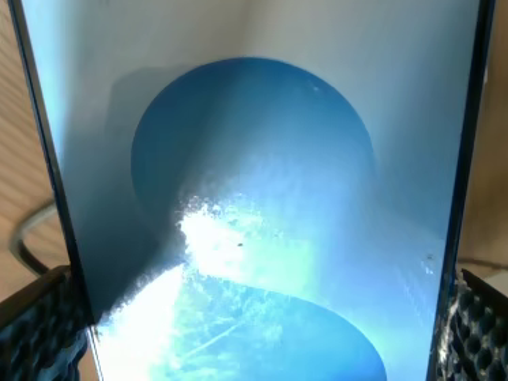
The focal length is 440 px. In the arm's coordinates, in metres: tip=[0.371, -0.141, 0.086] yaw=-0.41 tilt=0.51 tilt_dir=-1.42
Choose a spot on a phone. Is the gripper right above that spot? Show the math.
Phone: at (254, 25)
Where the gripper would land: (260, 293)
Offset right in the picture: about 0.005 m
Offset up in the picture: about 0.053 m
Picture right, in the arm's axes = (cos(yaw), sin(yaw)) = (cos(-0.41), sin(-0.41)) = (0.917, -0.399)
Picture up, in the arm's axes = (-sin(yaw), cos(yaw)) = (0.399, 0.917)
Move = offset right * picture right + offset up * picture up = 0.005 * (0.917, -0.399) + 0.053 * (0.399, 0.917) = (0.026, 0.047) m
Target = tip + move = (0.371, -0.141) + (0.026, 0.047) = (0.397, -0.094) m
Distance to move = sqrt(0.026^2 + 0.047^2) = 0.054 m
Lined up (within 0.02 m)? 0.054 >= 0.02, so no
